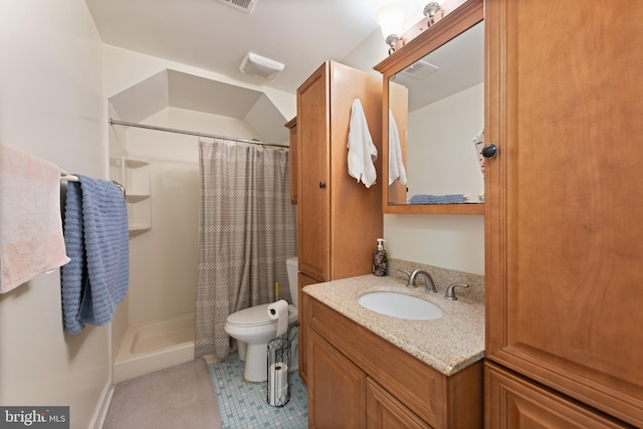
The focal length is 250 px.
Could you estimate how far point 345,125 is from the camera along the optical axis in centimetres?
141

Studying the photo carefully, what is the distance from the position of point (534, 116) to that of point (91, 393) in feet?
7.19

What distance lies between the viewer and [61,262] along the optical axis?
0.79m

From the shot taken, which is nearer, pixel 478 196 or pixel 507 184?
pixel 507 184

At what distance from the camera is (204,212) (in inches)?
81.0

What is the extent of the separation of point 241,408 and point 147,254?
1720 millimetres

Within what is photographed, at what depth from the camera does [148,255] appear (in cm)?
245

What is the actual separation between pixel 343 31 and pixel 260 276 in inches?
79.4

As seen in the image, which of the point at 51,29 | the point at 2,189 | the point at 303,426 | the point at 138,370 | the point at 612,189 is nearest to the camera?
the point at 612,189

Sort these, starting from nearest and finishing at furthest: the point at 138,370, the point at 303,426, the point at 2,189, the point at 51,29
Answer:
the point at 2,189 → the point at 51,29 → the point at 303,426 → the point at 138,370

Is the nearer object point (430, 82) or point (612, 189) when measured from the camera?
point (612, 189)

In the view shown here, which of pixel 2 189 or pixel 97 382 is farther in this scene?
pixel 97 382

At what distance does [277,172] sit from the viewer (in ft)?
7.70

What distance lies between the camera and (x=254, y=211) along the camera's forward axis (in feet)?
7.27

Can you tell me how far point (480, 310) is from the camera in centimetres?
94

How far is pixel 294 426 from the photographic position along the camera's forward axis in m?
1.40

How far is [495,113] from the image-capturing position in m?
0.63

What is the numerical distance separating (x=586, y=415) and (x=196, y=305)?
219 cm

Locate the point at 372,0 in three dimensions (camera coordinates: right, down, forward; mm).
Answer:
(283, -1193, 1383)

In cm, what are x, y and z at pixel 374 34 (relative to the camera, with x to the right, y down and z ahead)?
(34, -117, 162)

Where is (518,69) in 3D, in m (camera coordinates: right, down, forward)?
(0.47, -0.34, 0.58)

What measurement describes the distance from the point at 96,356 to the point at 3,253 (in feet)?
4.02

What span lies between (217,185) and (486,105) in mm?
1948
